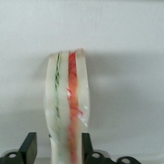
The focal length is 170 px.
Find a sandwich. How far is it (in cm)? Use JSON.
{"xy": [67, 98], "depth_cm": 17.4}
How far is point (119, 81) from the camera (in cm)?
24.4
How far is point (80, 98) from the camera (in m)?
0.175
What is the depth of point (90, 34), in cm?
22.2
